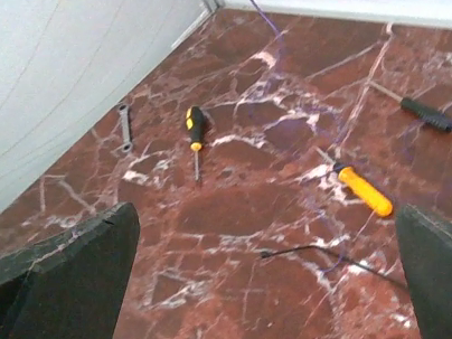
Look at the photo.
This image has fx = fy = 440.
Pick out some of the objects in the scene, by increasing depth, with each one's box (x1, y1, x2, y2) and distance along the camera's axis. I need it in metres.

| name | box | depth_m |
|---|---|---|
| yellow screwdriver | [316, 148, 393, 217] | 0.476 |
| black and yellow screwdriver | [186, 106, 207, 181] | 0.652 |
| silver wrench | [117, 103, 132, 152] | 0.792 |

